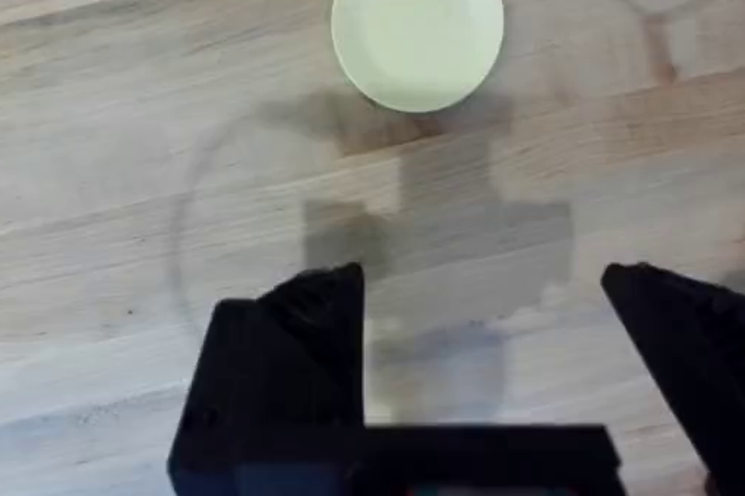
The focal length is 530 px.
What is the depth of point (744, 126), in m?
0.371
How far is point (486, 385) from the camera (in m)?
0.399
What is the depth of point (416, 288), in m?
0.388
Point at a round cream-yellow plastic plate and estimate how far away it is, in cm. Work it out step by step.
Location: (417, 18)
Endpoints: (334, 40), (501, 40)
Size in the image = 501 - 334 = 167 px
Real size ~ 11.2 cm
Distance from the camera = focal length * real size / size in the image = 530 * 11.2 / 167 = 35.5 cm
